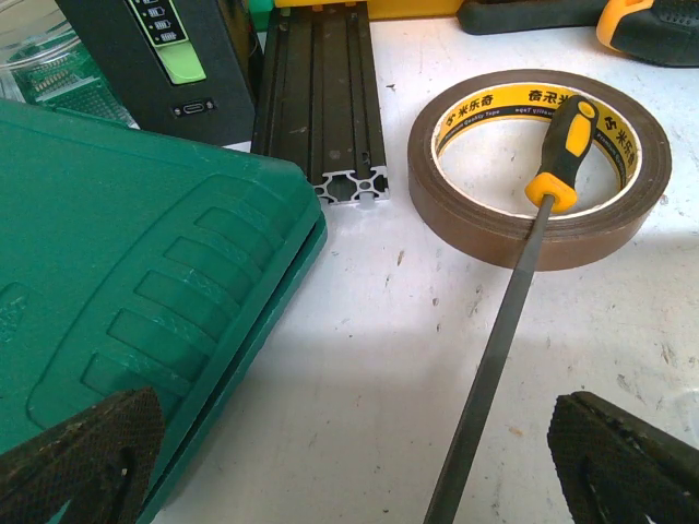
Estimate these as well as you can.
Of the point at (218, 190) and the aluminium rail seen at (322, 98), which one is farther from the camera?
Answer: I'd go with the aluminium rail seen at (322, 98).
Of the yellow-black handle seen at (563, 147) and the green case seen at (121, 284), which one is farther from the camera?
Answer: I'd go with the yellow-black handle.
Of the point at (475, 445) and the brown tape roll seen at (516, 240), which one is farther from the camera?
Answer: I'd go with the brown tape roll seen at (516, 240).
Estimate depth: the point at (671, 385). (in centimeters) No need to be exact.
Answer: Its depth is about 13cm.
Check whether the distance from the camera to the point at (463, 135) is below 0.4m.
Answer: Yes.
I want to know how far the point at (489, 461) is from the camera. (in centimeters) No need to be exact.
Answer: 13cm or so.
